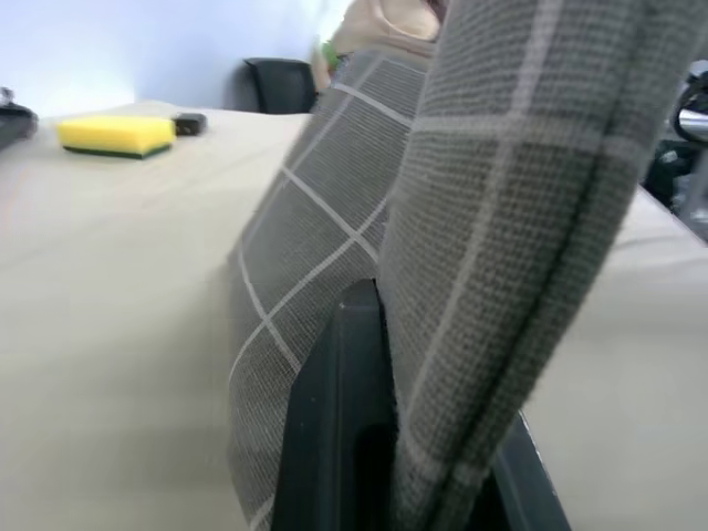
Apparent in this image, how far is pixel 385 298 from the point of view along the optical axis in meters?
0.071

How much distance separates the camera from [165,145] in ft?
1.613

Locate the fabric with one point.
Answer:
[475, 220]

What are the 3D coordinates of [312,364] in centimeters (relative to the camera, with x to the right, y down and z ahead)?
(-0.6, 1.5, 6.7)

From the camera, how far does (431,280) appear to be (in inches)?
2.27

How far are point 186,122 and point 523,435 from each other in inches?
22.75

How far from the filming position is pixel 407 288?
0.062 meters

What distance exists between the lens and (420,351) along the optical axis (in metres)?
0.057

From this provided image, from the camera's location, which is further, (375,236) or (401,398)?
(375,236)

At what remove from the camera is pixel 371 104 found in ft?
0.396

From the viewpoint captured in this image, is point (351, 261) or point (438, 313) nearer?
point (438, 313)

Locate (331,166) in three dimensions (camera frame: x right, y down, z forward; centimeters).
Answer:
(-0.6, -2.9, 12.5)

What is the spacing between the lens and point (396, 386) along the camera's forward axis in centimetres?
6.0

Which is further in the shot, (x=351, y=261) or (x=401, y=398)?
(x=351, y=261)

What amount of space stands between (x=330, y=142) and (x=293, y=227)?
28 mm

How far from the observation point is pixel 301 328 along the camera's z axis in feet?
0.339

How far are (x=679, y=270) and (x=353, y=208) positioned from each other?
0.312 metres
